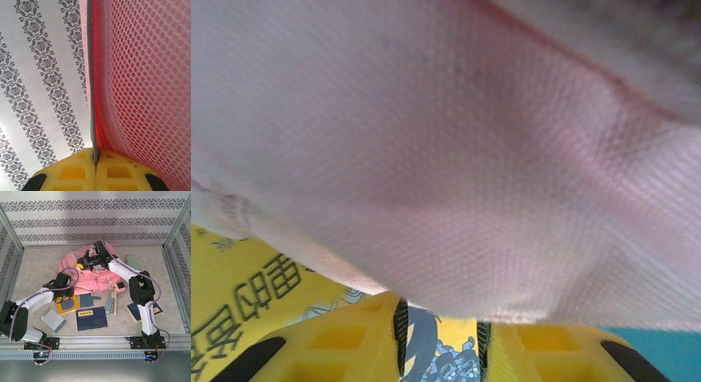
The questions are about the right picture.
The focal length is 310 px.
Are my finger tips less than 4 centimetres off from the yellow printed booklet at x=238, y=287? (Y/N)

N

